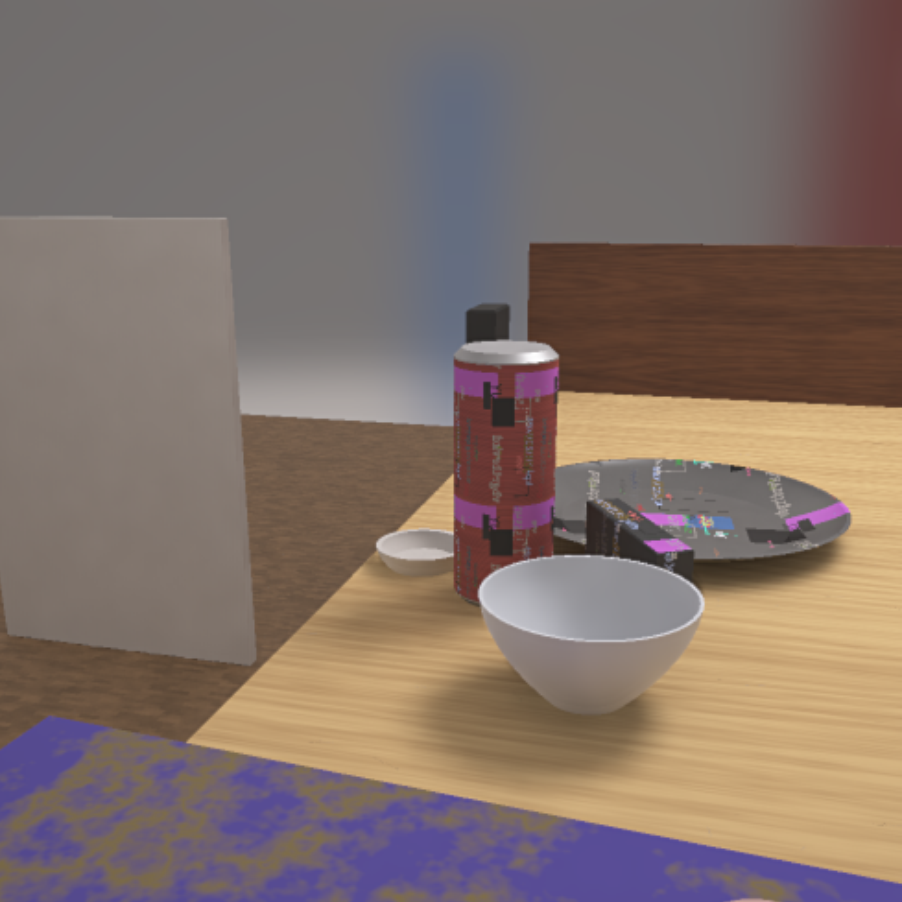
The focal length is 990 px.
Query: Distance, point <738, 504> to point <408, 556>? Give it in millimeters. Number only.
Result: 241
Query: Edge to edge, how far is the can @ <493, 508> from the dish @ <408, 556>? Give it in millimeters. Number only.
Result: 10
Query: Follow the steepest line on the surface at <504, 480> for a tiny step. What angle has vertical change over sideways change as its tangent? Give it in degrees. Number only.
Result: 90
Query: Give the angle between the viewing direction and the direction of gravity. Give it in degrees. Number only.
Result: 76
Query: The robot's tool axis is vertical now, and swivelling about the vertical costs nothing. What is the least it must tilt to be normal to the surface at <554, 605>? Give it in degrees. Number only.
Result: 59
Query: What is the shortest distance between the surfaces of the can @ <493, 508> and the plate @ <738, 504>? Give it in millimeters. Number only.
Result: 28
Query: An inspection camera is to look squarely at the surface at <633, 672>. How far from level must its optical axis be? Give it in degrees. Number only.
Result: 27
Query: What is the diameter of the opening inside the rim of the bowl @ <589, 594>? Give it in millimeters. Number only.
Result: 90
